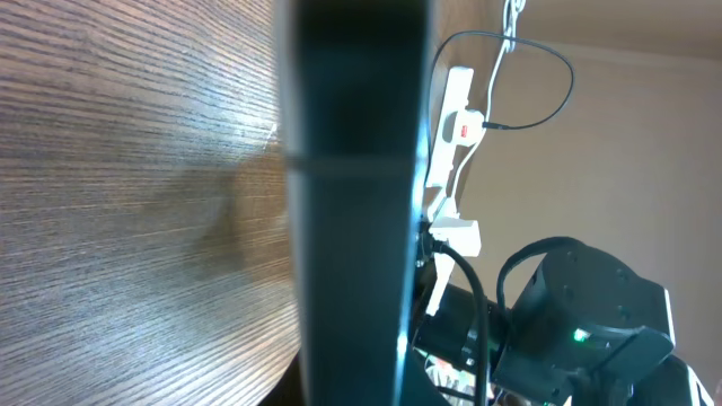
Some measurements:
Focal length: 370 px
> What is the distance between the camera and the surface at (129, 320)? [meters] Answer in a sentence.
Seen from the camera, the surface at (129, 320) lies at a depth of 0.164 m.
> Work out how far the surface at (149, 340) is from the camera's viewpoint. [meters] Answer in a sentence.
Looking through the camera, the surface at (149, 340) is about 0.178 m away.
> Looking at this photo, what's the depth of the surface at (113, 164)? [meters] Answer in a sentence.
Relative to the camera, the surface at (113, 164) sits at a depth of 0.137 m.
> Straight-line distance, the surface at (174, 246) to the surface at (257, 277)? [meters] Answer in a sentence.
The 3D distance between the surface at (174, 246) and the surface at (257, 277) comes to 0.079 m.
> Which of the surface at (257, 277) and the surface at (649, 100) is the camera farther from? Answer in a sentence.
Given the surface at (257, 277) and the surface at (649, 100), the farther one from the lens is the surface at (649, 100).
